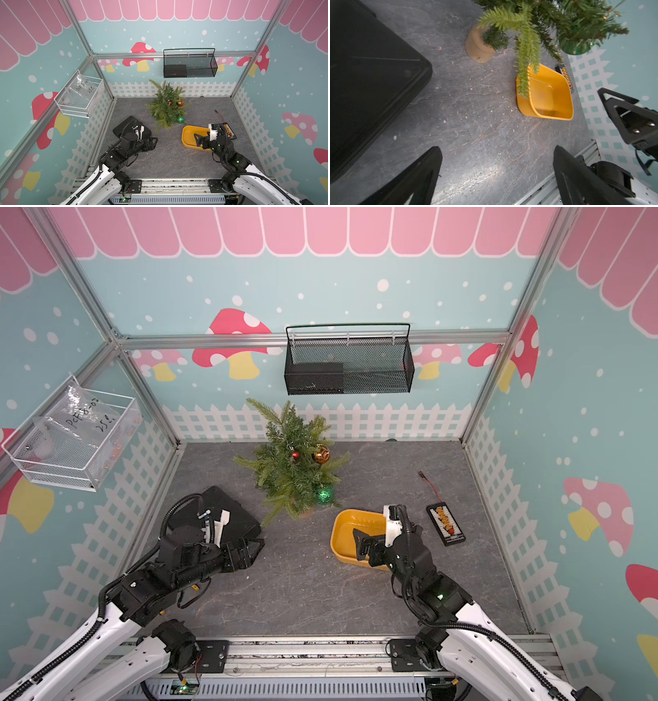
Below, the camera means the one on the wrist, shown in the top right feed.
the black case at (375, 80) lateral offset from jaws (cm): 15 left
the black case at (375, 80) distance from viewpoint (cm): 14
